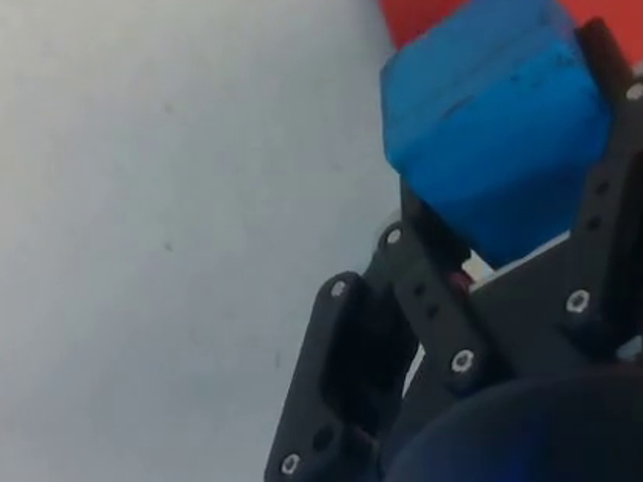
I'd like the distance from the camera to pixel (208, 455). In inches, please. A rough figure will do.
Approximately 20 inches.
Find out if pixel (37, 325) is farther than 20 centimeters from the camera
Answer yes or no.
Yes
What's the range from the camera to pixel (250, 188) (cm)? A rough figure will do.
41 centimeters, roughly.
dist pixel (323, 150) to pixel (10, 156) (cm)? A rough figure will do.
About 13 centimeters.
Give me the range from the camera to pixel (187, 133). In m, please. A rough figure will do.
0.39 meters from the camera.
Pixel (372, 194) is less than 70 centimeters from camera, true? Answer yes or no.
Yes
